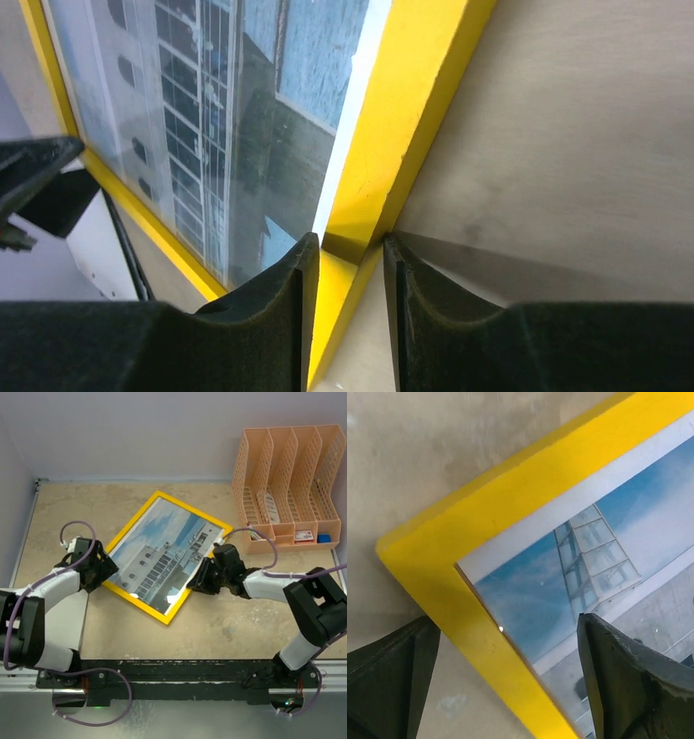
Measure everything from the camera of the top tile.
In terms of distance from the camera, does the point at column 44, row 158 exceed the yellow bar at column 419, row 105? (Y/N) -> Y
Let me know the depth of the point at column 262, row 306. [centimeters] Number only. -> 7.4
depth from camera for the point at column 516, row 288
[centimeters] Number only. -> 12.3
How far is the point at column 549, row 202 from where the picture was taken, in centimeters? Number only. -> 10.5
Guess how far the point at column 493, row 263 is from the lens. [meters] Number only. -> 0.125
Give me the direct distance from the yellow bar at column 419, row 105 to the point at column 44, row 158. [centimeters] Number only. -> 30.3
